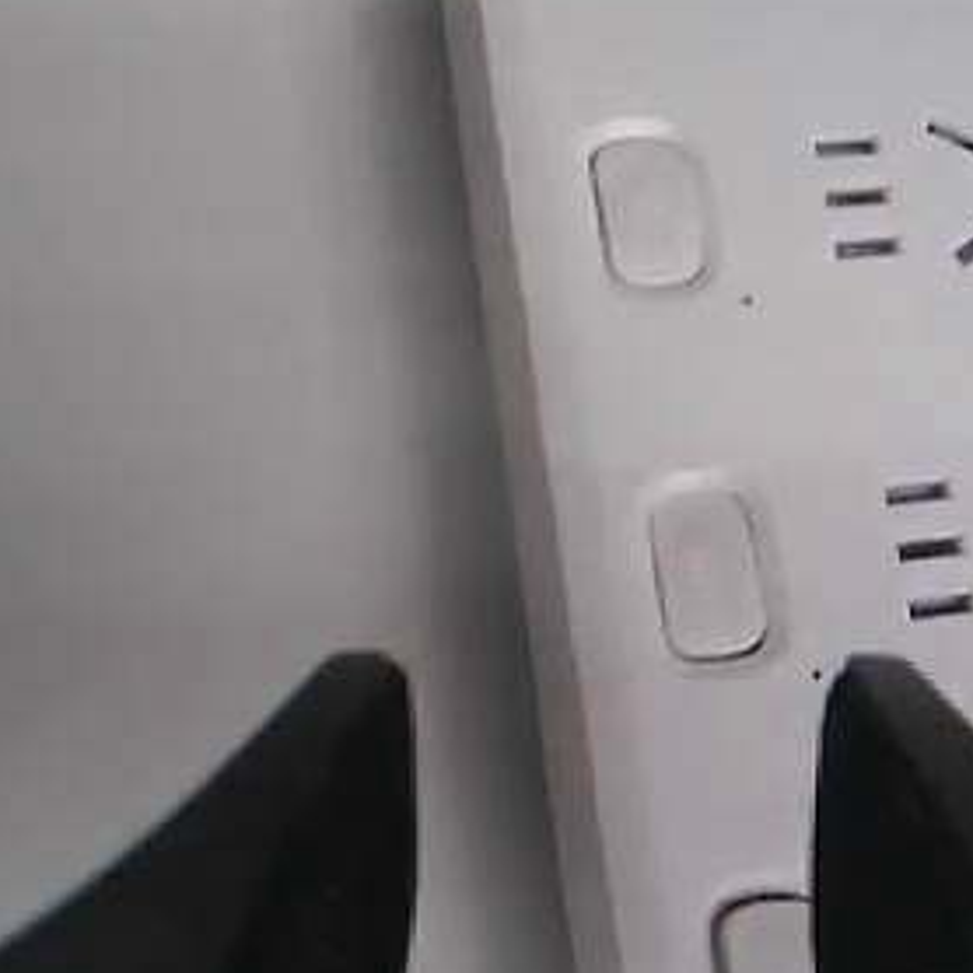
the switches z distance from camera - 18 centimetres
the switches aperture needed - 1 centimetre
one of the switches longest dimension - 2 centimetres
